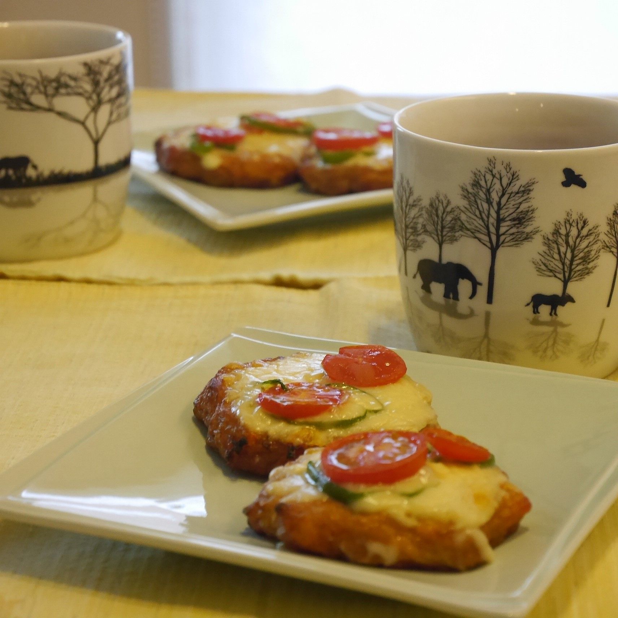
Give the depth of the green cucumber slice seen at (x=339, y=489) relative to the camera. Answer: 414 millimetres
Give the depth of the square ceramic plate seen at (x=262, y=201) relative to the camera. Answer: 827 millimetres
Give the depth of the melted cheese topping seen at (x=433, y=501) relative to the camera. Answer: 410 millimetres
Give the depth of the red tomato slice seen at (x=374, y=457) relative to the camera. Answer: 422 millimetres
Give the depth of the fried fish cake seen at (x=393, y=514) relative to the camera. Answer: 406 millimetres
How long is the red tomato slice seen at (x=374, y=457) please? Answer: 35 millimetres
